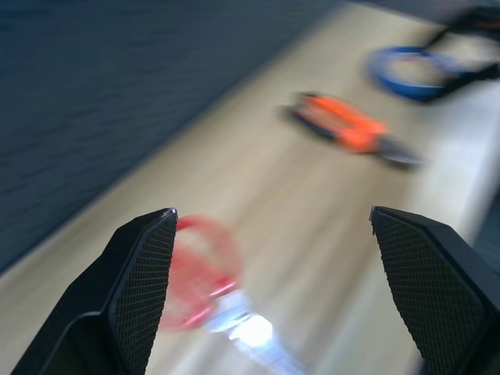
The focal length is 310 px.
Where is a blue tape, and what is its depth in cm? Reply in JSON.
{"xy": [380, 58], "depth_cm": 43.7}
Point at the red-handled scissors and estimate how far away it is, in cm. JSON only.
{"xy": [200, 279], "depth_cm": 24.8}
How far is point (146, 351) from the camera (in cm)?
7.5
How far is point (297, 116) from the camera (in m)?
0.356
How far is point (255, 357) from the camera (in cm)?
21.5
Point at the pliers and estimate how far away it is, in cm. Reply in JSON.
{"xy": [329, 116], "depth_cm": 36.0}
